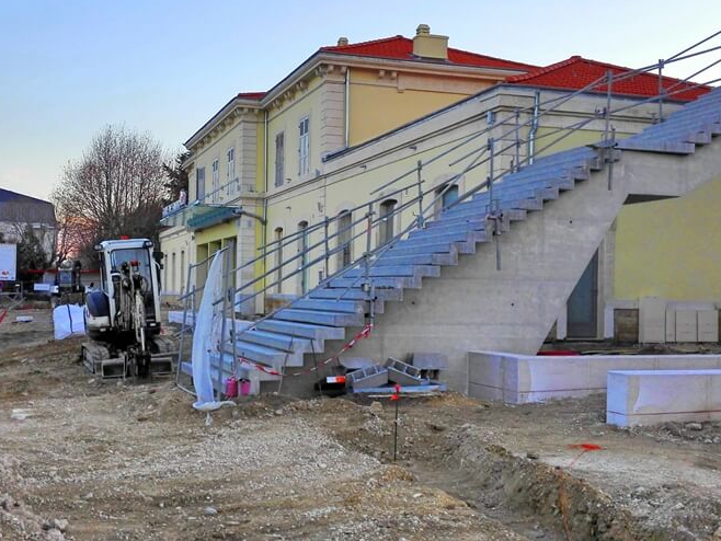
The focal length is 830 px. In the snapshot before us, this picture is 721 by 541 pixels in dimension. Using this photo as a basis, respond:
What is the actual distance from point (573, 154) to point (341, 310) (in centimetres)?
464

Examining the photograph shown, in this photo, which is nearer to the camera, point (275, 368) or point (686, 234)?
point (275, 368)

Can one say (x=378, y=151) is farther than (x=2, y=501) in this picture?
Yes

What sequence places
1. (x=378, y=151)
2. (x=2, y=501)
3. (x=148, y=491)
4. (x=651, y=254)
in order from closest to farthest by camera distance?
1. (x=2, y=501)
2. (x=148, y=491)
3. (x=651, y=254)
4. (x=378, y=151)

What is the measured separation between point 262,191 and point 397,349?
64.8 ft

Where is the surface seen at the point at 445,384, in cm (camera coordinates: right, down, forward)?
(120, 163, 1182)

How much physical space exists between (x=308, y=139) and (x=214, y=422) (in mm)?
17195

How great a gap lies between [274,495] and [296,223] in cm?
1992

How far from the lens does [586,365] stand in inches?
438

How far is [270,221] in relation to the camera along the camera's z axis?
29.9 meters

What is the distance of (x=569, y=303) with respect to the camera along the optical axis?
658 inches

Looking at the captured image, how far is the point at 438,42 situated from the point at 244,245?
10.2m

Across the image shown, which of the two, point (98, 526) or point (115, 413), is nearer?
point (98, 526)

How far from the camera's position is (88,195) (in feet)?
172

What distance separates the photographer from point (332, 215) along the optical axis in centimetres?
2287

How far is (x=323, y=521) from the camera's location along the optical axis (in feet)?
19.8

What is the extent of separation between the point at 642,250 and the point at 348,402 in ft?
30.0

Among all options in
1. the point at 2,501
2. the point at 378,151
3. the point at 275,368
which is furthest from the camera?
the point at 378,151

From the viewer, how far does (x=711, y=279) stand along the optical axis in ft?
58.9

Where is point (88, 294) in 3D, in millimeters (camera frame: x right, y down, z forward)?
(-6097, 526, 18319)

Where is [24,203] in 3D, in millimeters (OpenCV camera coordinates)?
(-31520, -6328, 76716)

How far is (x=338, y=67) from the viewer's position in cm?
2441

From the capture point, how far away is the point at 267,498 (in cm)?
667
